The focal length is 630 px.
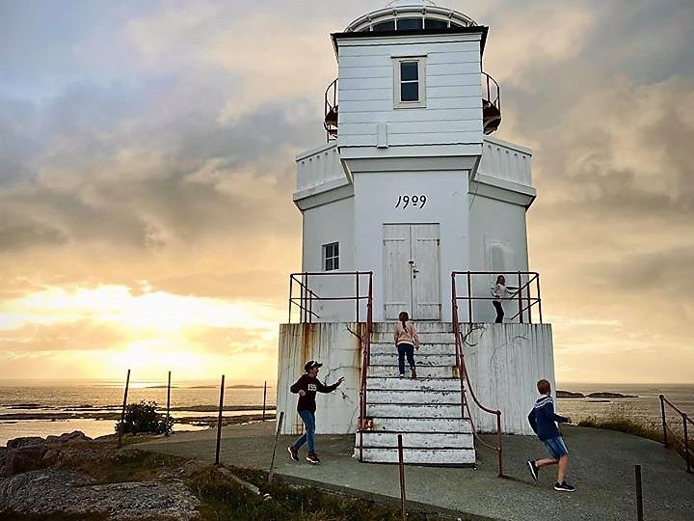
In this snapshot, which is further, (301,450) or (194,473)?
(301,450)

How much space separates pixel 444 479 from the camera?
8.63 m

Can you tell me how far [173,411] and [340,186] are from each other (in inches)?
2078

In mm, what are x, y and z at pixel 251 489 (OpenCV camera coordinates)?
(-1244, 2970, 8211)

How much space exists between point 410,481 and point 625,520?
2.66m

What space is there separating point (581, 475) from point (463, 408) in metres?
2.05

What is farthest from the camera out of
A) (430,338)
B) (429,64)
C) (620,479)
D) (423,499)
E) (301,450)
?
(429,64)

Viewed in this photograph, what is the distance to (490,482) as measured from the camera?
8.53 metres

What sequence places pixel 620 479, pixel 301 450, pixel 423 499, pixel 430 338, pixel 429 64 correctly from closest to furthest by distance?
pixel 423 499 → pixel 620 479 → pixel 301 450 → pixel 430 338 → pixel 429 64

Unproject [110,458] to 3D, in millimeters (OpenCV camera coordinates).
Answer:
(-3975, 3328, 10633)

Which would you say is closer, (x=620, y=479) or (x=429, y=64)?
(x=620, y=479)

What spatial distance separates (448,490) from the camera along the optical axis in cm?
805

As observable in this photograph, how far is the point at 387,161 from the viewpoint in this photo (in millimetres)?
15000

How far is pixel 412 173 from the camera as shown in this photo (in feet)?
49.5

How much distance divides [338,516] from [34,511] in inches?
157

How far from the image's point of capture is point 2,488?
9.33 metres

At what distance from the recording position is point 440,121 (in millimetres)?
15000

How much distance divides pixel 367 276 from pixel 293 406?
3.58 metres

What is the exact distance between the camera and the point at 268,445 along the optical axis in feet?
38.7

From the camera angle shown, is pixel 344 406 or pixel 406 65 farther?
pixel 406 65

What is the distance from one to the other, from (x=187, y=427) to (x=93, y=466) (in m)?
27.6

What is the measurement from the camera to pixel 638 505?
645cm

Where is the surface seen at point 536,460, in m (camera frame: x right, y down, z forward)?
(2.85, 3.01, 9.54)
